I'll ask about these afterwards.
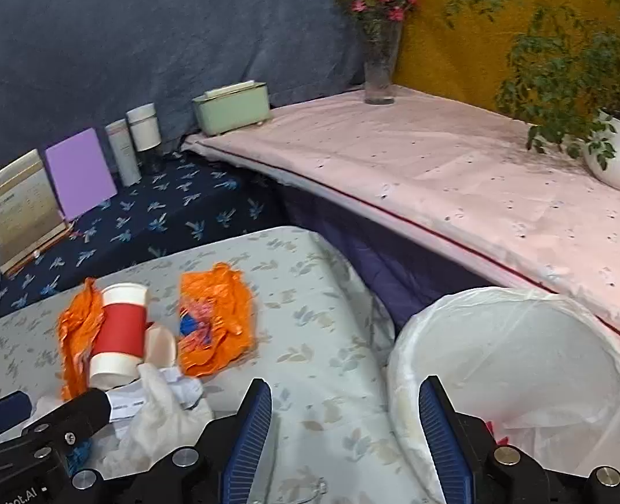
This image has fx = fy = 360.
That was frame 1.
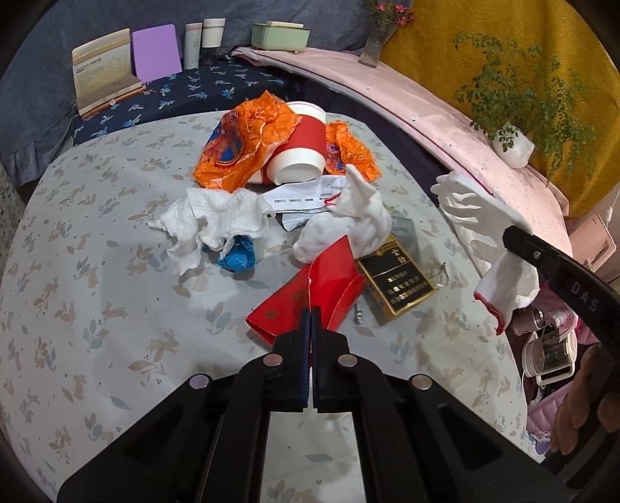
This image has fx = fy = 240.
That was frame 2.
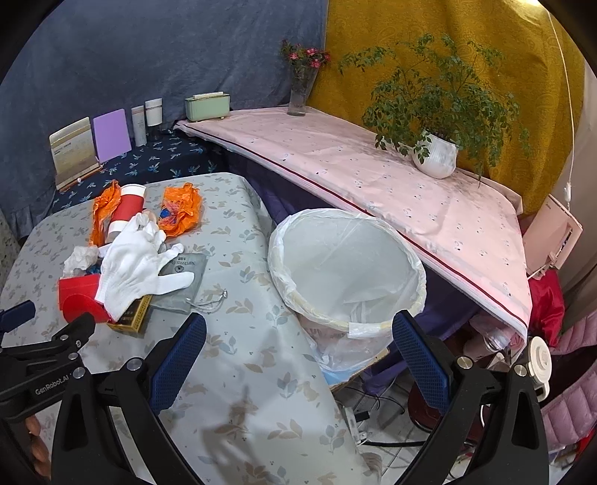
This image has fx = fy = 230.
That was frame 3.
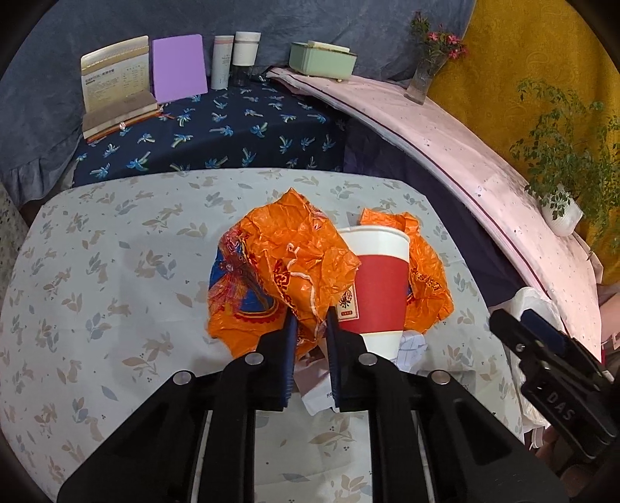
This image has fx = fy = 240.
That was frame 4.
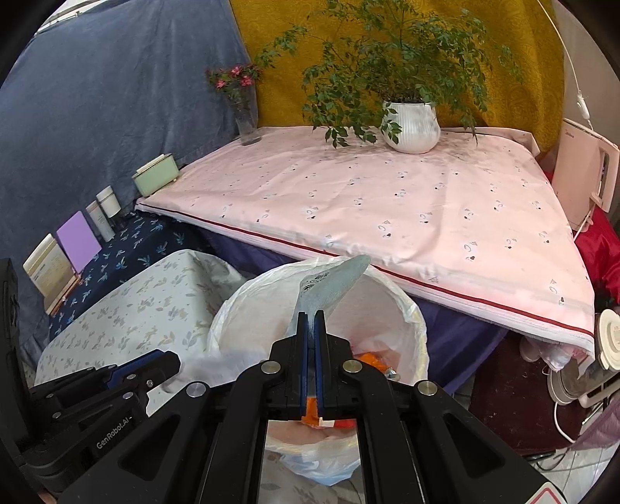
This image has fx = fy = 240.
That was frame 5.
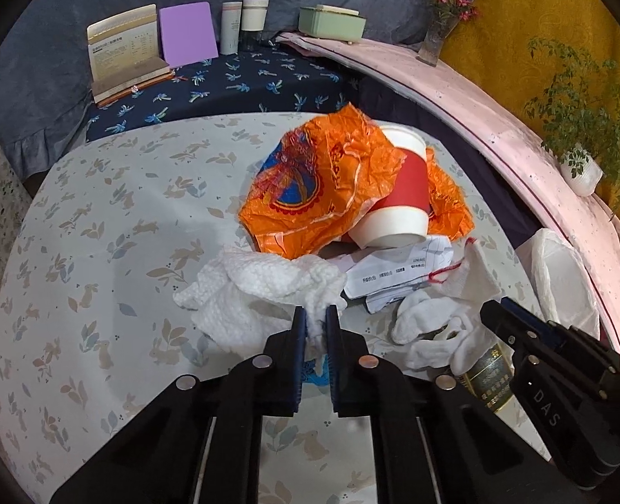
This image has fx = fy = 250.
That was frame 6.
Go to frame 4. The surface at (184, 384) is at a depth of 61mm.
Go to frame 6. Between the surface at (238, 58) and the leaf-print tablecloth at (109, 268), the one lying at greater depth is the surface at (238, 58).
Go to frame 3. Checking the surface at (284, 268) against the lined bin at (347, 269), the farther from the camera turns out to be the lined bin at (347, 269).
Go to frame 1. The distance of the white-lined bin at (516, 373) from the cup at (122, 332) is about 437mm.
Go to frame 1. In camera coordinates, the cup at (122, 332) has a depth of 279mm.
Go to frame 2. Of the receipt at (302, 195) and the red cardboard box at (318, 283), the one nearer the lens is the red cardboard box.
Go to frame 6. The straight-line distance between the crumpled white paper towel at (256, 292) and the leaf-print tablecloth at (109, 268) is 142mm.
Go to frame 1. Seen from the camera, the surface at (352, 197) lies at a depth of 518mm.
